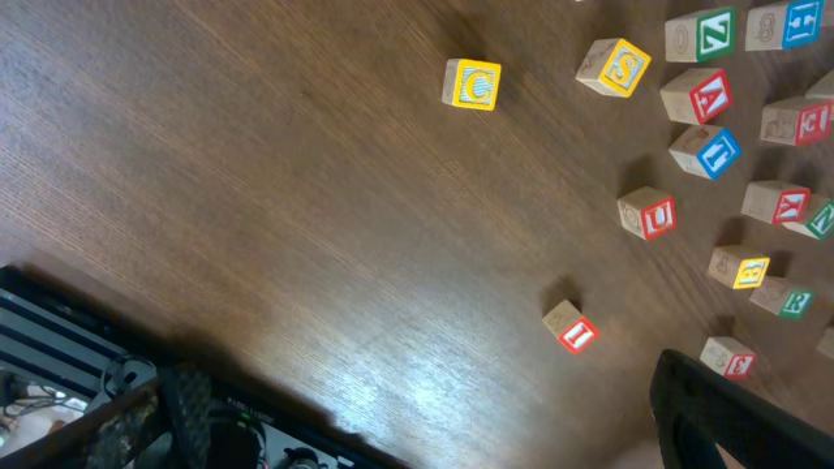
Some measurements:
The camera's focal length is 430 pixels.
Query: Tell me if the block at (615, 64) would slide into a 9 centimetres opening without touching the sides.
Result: Yep.
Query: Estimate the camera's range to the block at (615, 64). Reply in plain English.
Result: Around 29.0 centimetres.
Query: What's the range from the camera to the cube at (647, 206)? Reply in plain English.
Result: I'd estimate 34.0 centimetres.
